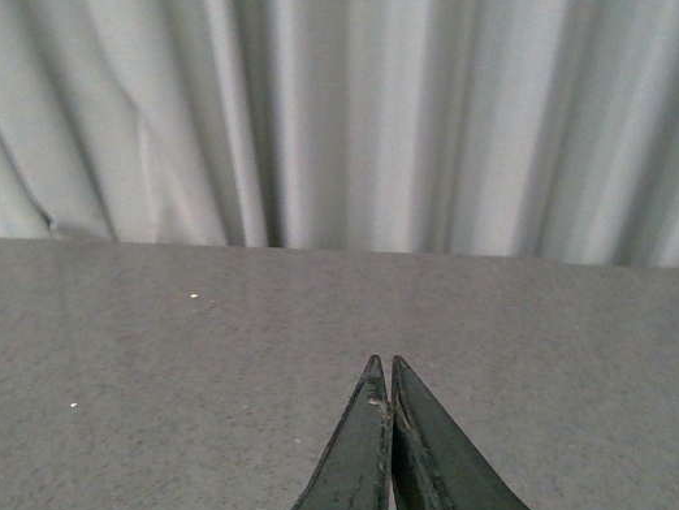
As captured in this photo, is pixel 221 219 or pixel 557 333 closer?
pixel 557 333

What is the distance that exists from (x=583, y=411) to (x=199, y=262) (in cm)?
45.0

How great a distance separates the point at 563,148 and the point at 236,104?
39.5cm

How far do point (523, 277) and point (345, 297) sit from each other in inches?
8.49

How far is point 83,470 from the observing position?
0.39 meters

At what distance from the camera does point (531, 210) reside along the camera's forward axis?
0.65m

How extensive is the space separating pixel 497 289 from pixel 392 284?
0.12 metres

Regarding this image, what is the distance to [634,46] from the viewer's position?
0.54 metres

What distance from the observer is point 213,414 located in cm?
43.9

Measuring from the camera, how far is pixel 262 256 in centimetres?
65.2

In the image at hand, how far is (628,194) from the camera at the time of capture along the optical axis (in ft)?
2.00

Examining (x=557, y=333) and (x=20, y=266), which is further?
(x=20, y=266)

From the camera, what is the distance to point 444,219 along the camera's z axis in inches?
26.94

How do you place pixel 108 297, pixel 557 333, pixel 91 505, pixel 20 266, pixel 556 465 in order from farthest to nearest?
pixel 20 266
pixel 108 297
pixel 557 333
pixel 556 465
pixel 91 505

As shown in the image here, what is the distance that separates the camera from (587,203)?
0.64m

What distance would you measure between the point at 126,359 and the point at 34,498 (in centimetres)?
14.7

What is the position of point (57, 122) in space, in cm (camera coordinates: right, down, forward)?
(-33.5, -15.7, 60.4)

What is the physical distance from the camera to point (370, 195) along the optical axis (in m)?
0.66

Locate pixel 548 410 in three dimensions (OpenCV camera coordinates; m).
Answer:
(0.179, 0.133, 0.445)

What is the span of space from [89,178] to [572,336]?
0.61m

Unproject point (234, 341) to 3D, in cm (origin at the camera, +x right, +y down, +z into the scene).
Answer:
(-10.5, 8.7, 51.8)

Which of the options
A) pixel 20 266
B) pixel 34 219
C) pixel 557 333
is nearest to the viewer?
pixel 557 333

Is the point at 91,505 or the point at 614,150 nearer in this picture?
the point at 91,505
